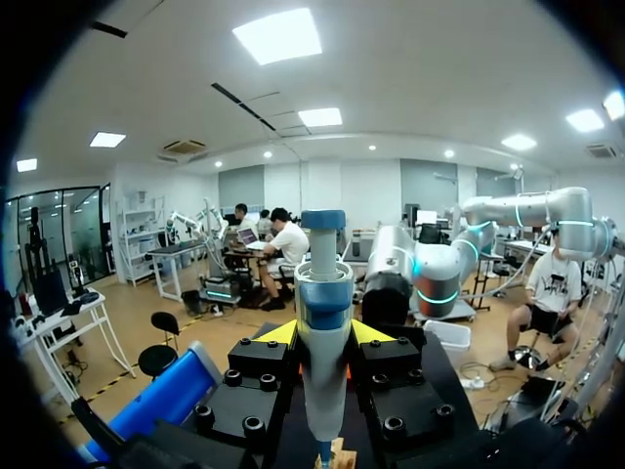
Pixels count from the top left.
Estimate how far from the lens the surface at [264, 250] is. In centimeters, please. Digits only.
233.1
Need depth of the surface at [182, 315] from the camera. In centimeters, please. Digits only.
208.9
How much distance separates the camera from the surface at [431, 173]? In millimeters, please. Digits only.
4783
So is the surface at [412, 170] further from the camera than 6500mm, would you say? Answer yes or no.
no
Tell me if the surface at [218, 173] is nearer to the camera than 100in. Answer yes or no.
no
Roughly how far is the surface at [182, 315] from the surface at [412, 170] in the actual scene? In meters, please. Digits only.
5.746
